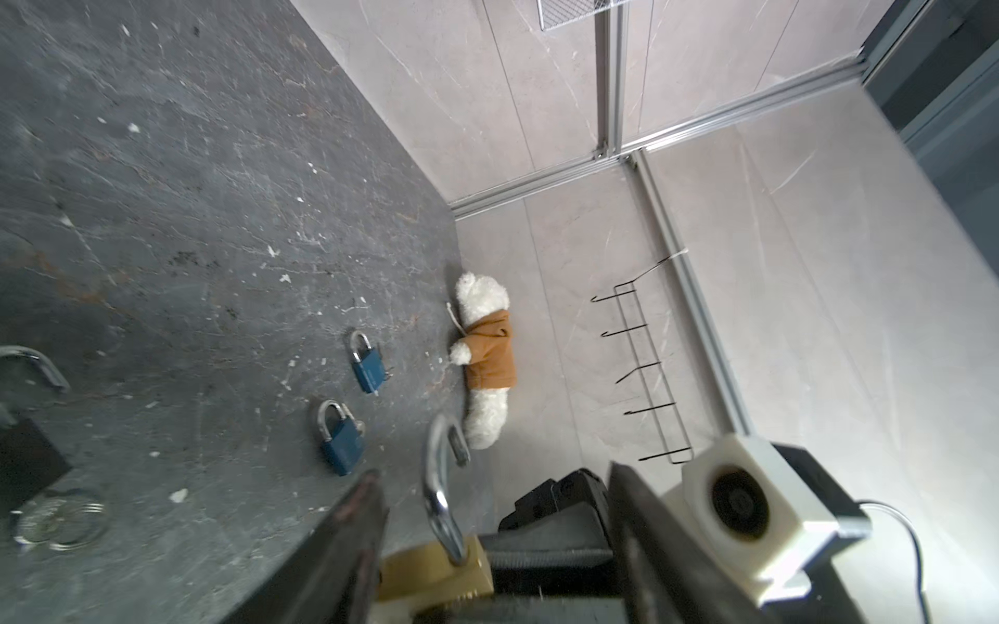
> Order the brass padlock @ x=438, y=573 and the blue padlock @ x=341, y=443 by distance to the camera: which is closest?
Comparing the brass padlock @ x=438, y=573 and the blue padlock @ x=341, y=443, the smaller distance from the camera belongs to the brass padlock.
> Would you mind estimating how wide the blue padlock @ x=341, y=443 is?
The blue padlock @ x=341, y=443 is approximately 39 millimetres in width.
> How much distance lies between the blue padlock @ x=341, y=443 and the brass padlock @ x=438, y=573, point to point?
The vector from the blue padlock @ x=341, y=443 to the brass padlock @ x=438, y=573 has a length of 263 millimetres.
